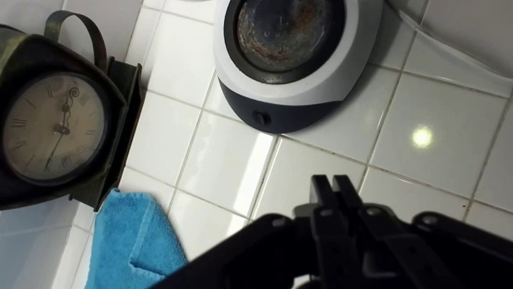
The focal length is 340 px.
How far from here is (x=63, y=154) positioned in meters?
0.42

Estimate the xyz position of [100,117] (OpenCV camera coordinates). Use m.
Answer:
(-0.200, -0.035, 0.450)

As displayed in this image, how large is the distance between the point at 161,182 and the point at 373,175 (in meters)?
0.28

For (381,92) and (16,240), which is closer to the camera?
(381,92)

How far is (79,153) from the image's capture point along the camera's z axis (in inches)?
17.25

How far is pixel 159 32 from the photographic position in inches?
19.59

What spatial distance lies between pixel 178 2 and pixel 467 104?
1.280 ft

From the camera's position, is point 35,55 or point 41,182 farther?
point 41,182

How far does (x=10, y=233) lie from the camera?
44.0 centimetres

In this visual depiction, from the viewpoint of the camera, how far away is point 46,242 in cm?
49.4

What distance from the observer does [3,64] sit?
322 mm

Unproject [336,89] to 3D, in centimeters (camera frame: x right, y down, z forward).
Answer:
(8.7, -6.0, 37.1)

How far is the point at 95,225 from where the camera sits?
49.7 centimetres

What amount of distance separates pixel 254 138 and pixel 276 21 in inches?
5.56

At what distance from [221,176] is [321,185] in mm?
303

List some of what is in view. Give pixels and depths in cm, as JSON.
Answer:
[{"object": "dark clock", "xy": [57, 129], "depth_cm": 40.2}]

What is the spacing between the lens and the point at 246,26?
15.57 inches

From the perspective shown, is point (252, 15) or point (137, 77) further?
point (137, 77)
